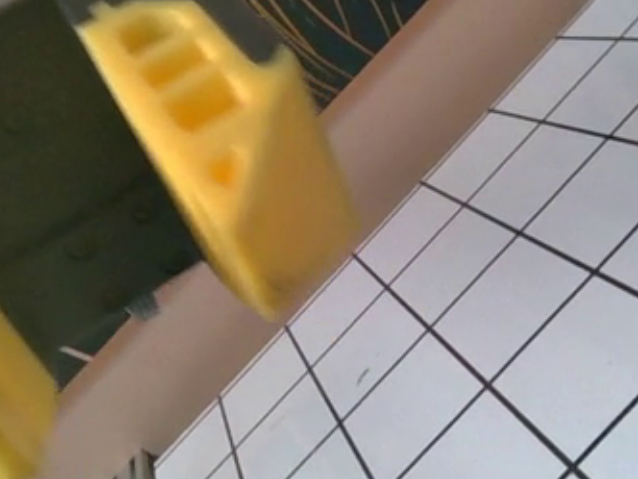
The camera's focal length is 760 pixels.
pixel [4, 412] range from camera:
9.7 centimeters
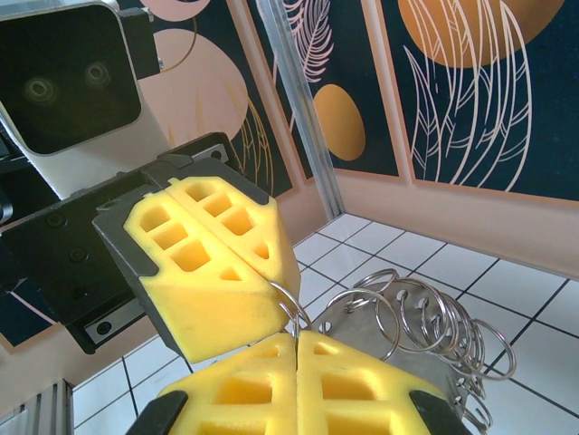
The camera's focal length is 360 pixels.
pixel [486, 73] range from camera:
49.3 centimeters
